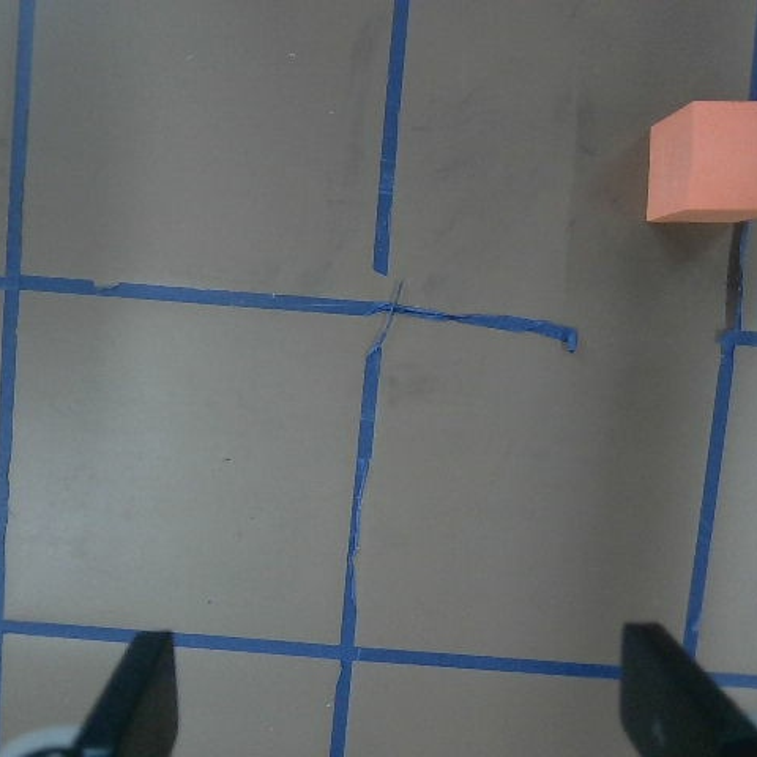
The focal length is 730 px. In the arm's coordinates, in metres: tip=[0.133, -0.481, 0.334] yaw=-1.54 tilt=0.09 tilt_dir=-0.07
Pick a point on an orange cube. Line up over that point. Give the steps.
Orange cube: at (719, 153)
Going straight down, the gripper lands at: (357, 456)
Gap right in the picture ≈ 0.211 m
Gap up in the picture ≈ 0.180 m
Picture right, in the arm's axes = (cos(yaw), sin(yaw)) = (cos(-1.54), sin(-1.54)) = (0.031, -1.000)
Picture up, in the arm's axes = (-sin(yaw), cos(yaw)) = (1.000, 0.031)
Move = gap right × picture right + gap up × picture up = 0.211 × (0.031, -1.000) + 0.180 × (1.000, 0.031) = (0.187, -0.205) m
Target = tip + move = (0.133, -0.481) + (0.187, -0.205) = (0.320, -0.686) m
Length of the move = √(0.187² + (-0.205)²) = 0.277 m
Lined up before moving (within 0.02 m)? 0.277 ≥ 0.02, so no
